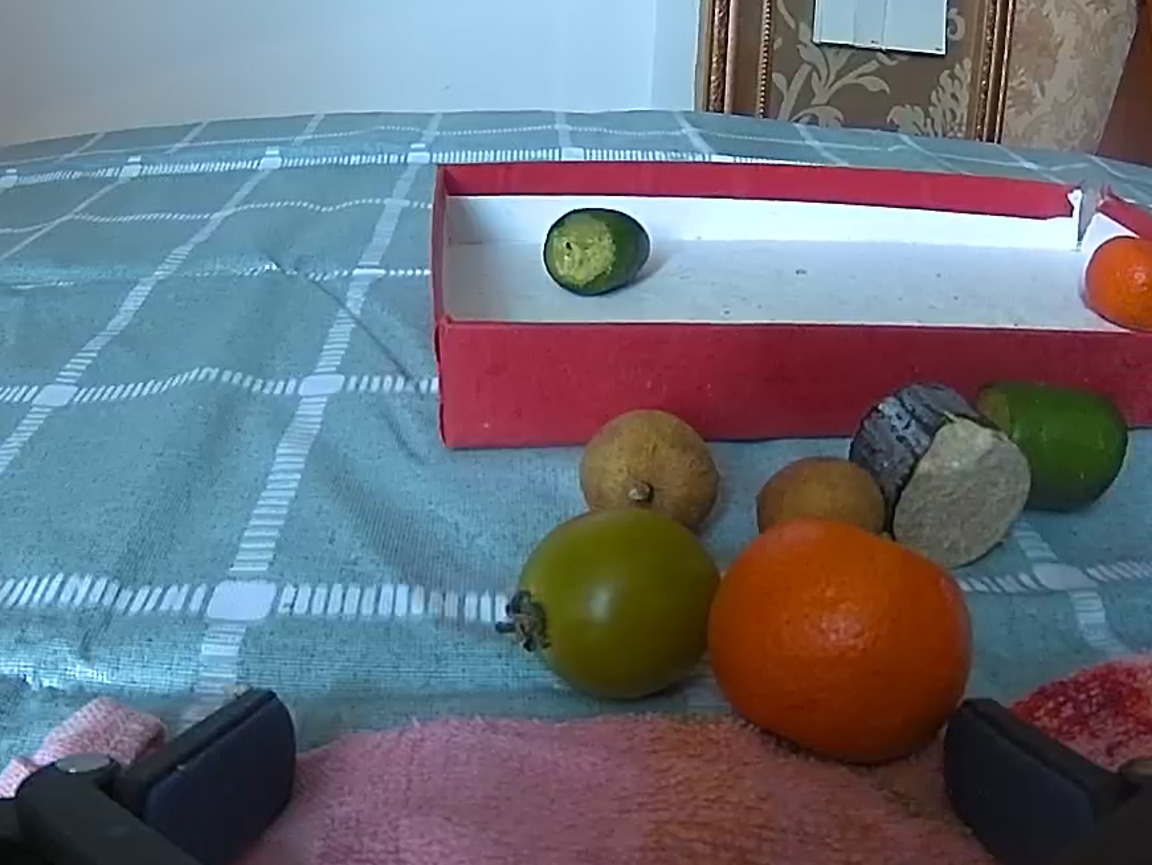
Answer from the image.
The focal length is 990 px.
[request] Toward which side of the frame must the cut green fruit at pixel x=596, y=251 be moved to get to the small orange at pixel x=1135, y=280? Say left or right.
[reply] Right.
[request] On the screen, to get to the dark cut stub, which vertical direction does the cut green fruit at pixel x=596, y=251 need to take?
[reply] Down.
[request] I need the small orange at pixel x=1135, y=280 at the dark cut stub. Do I move it left or right in the picture?
[reply] Left.
